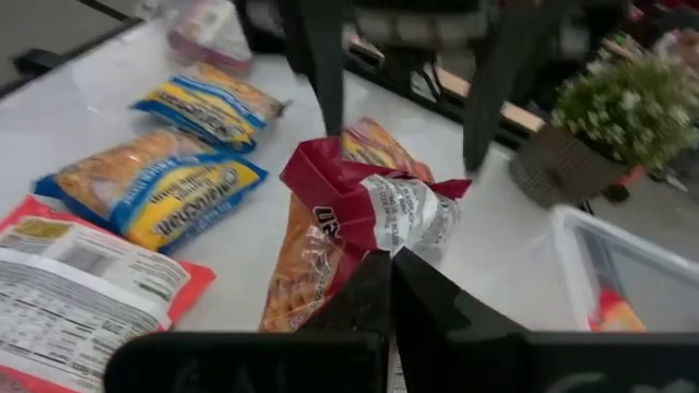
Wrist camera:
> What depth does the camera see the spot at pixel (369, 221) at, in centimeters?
~11.1cm
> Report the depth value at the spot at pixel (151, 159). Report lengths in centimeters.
~31.0cm
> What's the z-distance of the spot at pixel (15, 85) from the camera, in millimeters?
~345mm
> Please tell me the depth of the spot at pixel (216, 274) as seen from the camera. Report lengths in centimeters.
~30.1cm
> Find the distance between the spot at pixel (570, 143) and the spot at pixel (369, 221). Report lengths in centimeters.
~47.6cm
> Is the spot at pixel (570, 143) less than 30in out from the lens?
yes
